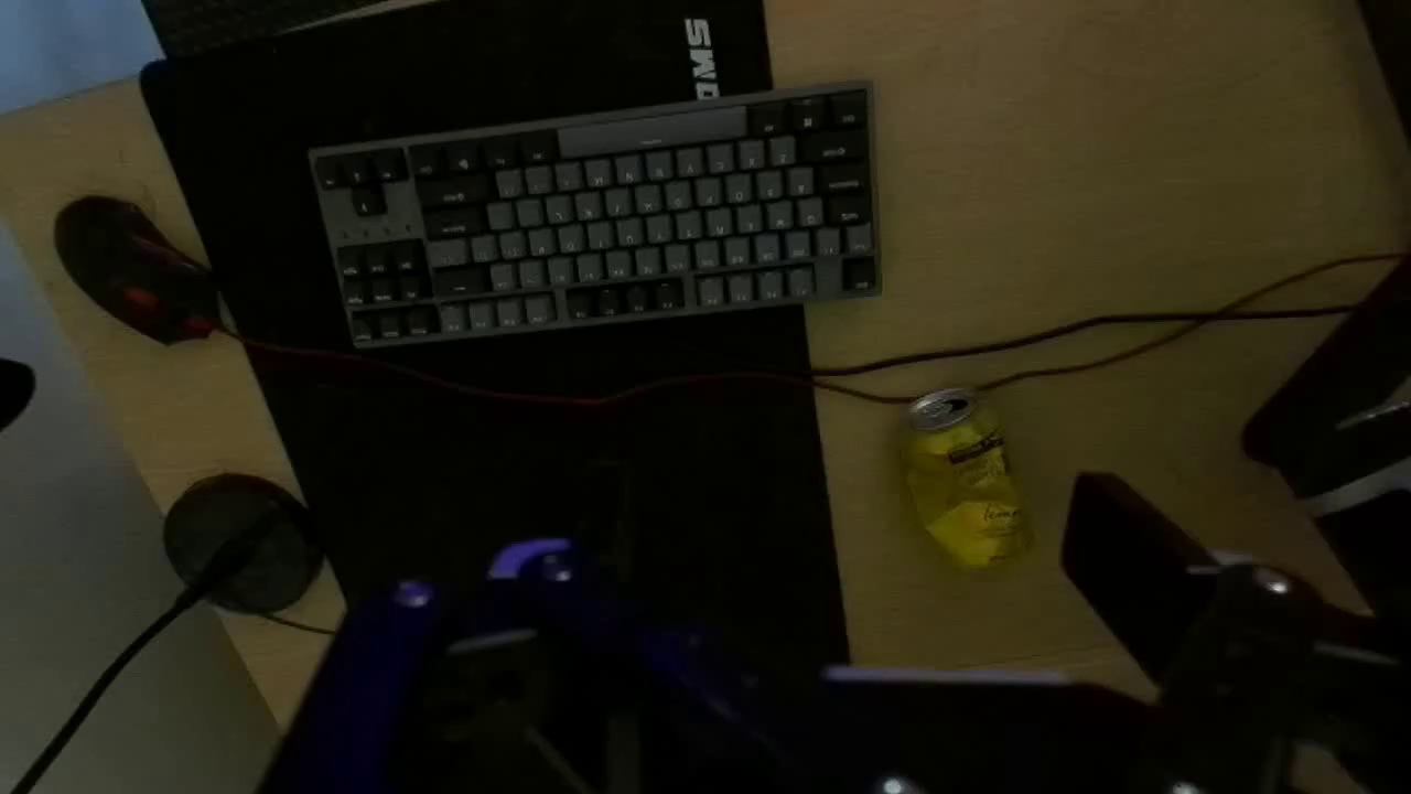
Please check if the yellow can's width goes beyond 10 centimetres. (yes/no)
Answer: no
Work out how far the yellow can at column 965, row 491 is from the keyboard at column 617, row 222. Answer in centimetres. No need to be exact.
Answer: 29
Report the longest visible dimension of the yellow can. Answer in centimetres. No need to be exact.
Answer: 13
